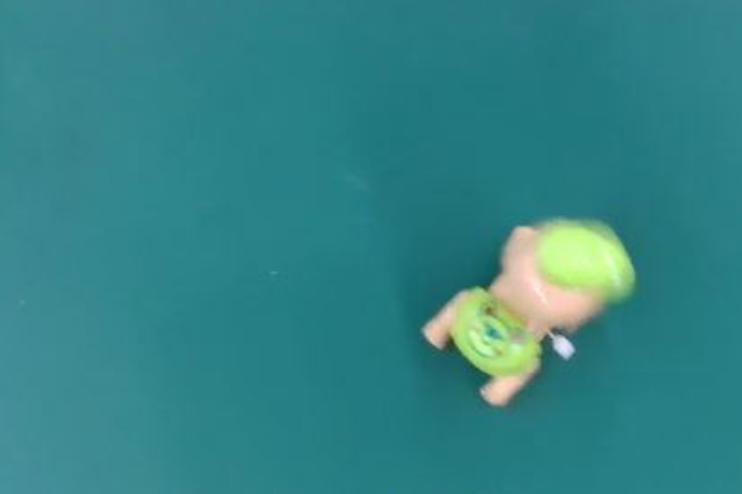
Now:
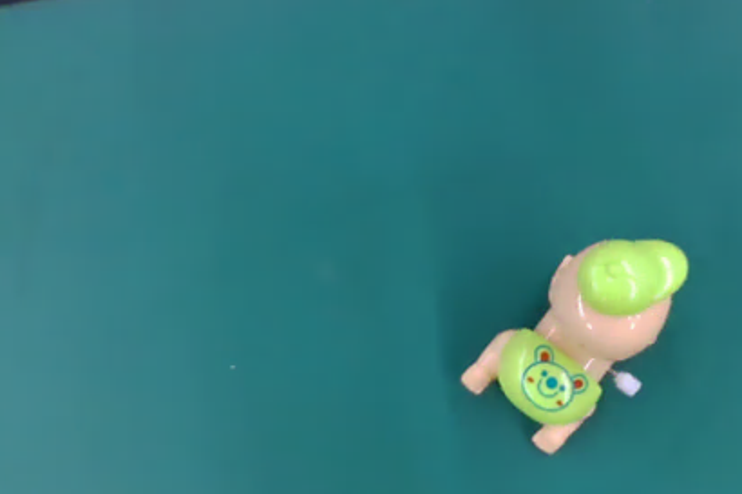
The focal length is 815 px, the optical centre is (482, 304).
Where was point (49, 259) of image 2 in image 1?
[100, 182]
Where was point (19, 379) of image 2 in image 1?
[71, 294]
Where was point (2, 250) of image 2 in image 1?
[54, 175]
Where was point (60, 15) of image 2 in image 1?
out of view
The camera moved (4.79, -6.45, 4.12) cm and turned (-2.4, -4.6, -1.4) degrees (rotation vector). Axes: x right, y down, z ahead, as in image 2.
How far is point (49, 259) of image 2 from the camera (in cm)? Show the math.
Match in image 1: (100, 182)
Lens distortion: small
Corrected for the turn = (100, 182) rotated by (2.4, 4.6, 1.4) degrees = (178, 143)
Shift in x = 178 - 49 = 129 px
Pixels from centre = 178 - 482 = -304 px
Depth = (focal length * move right - pixels from centre * move ahead) / shift = (815 * 4.79 - (-304) * 4.12) / 129 = (3903.85 - (-1252.48)) / 129 = 5156.33 / 129 = 40.0 cm
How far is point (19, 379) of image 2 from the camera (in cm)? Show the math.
Match in image 1: (71, 294)
Lens distortion: small
Corrected for the turn = (71, 294) rotated by (2.4, 4.6, 1.4) degrees = (150, 252)
Shift in x = 150 - 19 = 131 px
Pixels from centre = 150 - 482 = -332 px
Depth = (focal length * move right - pixels from centre * move ahead) / shift = (815 * 4.79 - (-332) * 4.12) / 131 = (3903.85 - (-1367.84)) / 131 = 5271.69 / 131 = 40.2 cm
